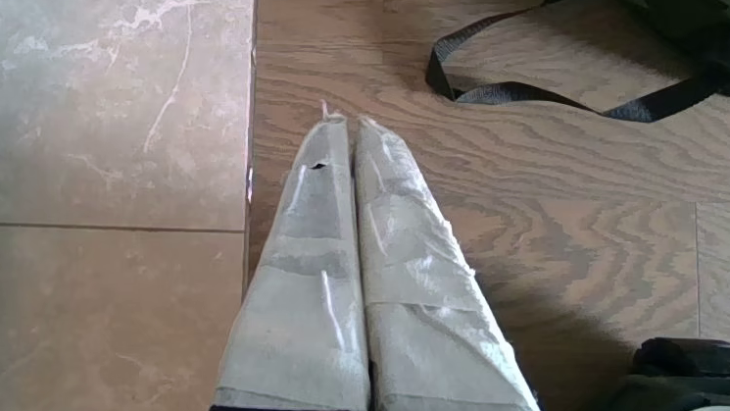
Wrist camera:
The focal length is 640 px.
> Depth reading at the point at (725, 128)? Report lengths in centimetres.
about 67.1 cm
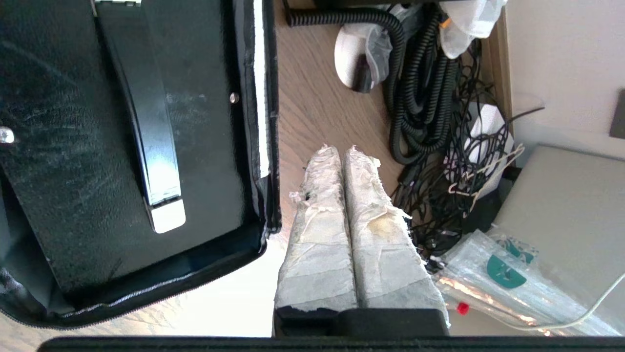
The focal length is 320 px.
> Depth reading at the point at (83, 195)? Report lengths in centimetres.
about 22.3 cm
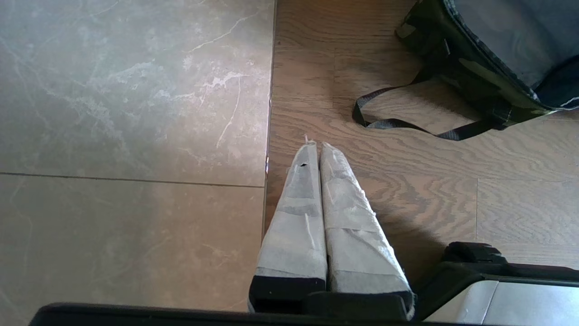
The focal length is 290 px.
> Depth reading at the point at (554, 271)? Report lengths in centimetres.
about 38.7 cm
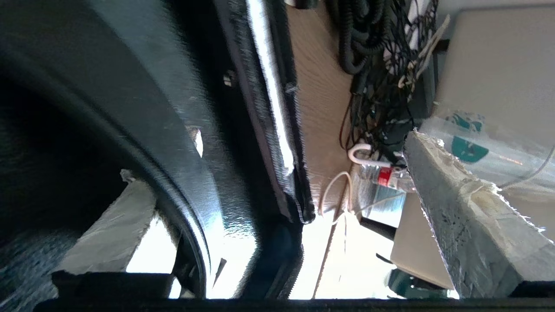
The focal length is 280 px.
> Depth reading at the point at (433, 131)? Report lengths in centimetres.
about 67.3 cm
